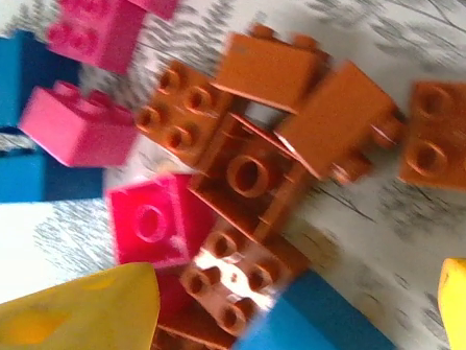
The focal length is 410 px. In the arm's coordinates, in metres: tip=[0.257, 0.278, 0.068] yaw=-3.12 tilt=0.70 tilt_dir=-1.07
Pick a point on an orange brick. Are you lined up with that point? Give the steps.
Orange brick: pixel (273, 73)
Going straight down, the gripper lands at: (353, 250)
Offset right in the image ≈ -0.015 m
Offset up in the image ≈ 0.056 m
Image right, in the arm's axes = (cos(yaw), sin(yaw)) = (cos(-3.12), sin(-3.12)) = (-1.000, -0.022)
Image up, in the arm's axes = (-sin(yaw), cos(yaw)) = (0.022, -1.000)
Move = offset right × image right + offset up × image up = -0.015 × (-1.000, -0.022) + 0.056 × (0.022, -1.000) = (0.016, -0.056) m
New position = tip + move = (0.257, 0.278) + (0.016, -0.056) = (0.273, 0.222) m
Distance to move = √(0.016² + (-0.056)²) = 0.058 m
Lined up (within 0.02 m)? 0.058 ≥ 0.02, so no
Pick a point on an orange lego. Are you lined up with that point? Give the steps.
Orange lego: pixel (463, 123)
Going straight down, the gripper lands at: (353, 250)
Offset right in the image ≈ 0.039 m
Offset up in the image ≈ 0.038 m
Image right, in the arm's axes = (cos(yaw), sin(yaw)) = (cos(-3.12), sin(-3.12)) = (-1.000, -0.022)
Image up, in the arm's axes = (-sin(yaw), cos(yaw)) = (0.022, -1.000)
Move = offset right × image right + offset up × image up = 0.039 × (-1.000, -0.022) + 0.038 × (0.022, -1.000) = (-0.038, -0.039) m
New position = tip + move = (0.257, 0.278) + (-0.038, -0.039) = (0.219, 0.239) m
Distance to move = √((-0.038)² + (-0.039)²) = 0.054 m
Lined up (within 0.02 m)? 0.054 ≥ 0.02, so no
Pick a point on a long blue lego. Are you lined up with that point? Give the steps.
Long blue lego: pixel (18, 176)
Going straight down, the gripper lands at: (353, 250)
Offset right in the image ≈ -0.128 m
Offset up in the image ≈ 0.029 m
Image right, in the arm's axes = (cos(yaw), sin(yaw)) = (cos(-3.12), sin(-3.12)) = (-1.000, -0.022)
Image up, in the arm's axes = (-sin(yaw), cos(yaw)) = (0.022, -1.000)
Move = offset right × image right + offset up × image up = -0.128 × (-1.000, -0.022) + 0.029 × (0.022, -1.000) = (0.129, -0.026) m
New position = tip + move = (0.257, 0.278) + (0.129, -0.026) = (0.386, 0.252) m
Distance to move = √(0.129² + (-0.026)²) = 0.132 m
Lined up (within 0.02 m)? 0.132 ≥ 0.02, so no
